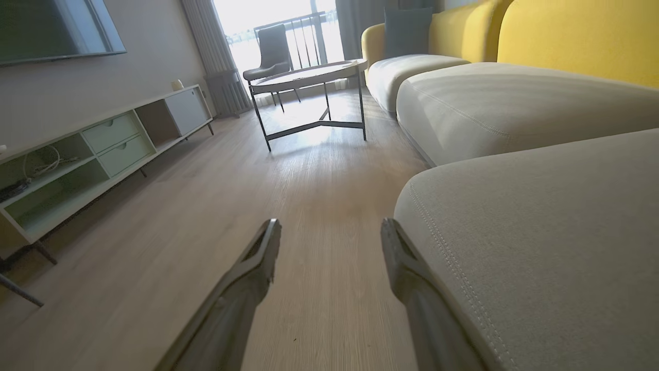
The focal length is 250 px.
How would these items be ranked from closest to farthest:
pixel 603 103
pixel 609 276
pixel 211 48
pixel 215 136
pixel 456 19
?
1. pixel 609 276
2. pixel 603 103
3. pixel 456 19
4. pixel 215 136
5. pixel 211 48

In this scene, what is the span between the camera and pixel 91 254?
3.688 feet

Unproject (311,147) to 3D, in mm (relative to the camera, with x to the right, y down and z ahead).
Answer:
(-112, -243, 1699)

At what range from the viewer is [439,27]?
2.08 m

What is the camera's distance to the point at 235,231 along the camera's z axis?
1055 millimetres

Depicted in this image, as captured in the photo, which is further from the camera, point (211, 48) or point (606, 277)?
point (211, 48)

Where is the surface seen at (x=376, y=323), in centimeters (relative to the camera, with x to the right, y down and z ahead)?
(11.3, 33.4, 59.9)

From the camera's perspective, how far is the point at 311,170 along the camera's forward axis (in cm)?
139.2

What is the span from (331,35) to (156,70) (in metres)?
2.11

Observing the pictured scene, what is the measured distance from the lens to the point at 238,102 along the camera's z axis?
3.16 metres

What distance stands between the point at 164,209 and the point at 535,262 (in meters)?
1.56

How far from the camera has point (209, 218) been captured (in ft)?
3.90

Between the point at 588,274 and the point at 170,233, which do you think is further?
the point at 170,233

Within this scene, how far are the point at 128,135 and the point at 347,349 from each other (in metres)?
1.79

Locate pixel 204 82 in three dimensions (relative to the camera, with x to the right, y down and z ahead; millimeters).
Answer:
(-1552, -1257, 3147)

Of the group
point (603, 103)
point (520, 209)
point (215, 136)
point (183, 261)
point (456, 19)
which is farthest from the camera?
point (215, 136)

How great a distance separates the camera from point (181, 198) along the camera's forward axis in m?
1.44

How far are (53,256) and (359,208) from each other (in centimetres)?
147.8

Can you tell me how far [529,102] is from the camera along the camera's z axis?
657mm

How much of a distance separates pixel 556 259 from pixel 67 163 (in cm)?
197.2

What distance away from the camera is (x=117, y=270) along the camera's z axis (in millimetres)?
982

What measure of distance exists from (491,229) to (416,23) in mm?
2639

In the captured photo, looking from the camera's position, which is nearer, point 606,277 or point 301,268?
point 606,277
